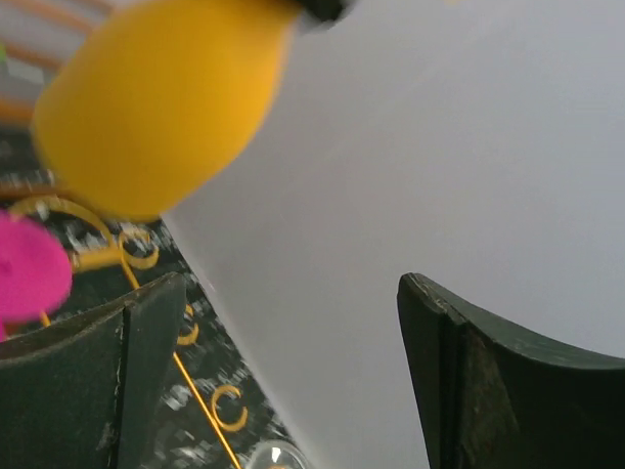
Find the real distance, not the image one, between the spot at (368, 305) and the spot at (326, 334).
~4.1 inches
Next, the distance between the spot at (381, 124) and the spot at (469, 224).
~8.7 inches
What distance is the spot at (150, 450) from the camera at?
~23.0 inches
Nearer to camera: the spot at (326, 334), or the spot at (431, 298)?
The spot at (431, 298)
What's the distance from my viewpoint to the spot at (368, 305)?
~28.8 inches
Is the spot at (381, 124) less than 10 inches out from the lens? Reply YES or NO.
NO
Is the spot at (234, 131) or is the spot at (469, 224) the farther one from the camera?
The spot at (469, 224)
